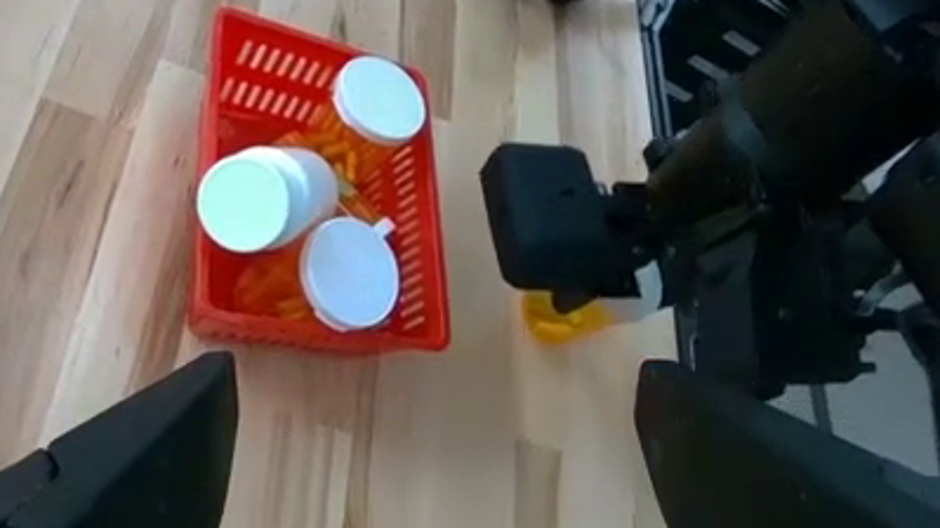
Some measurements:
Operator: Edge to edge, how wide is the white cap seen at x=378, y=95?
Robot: Approx. 4.6 cm.
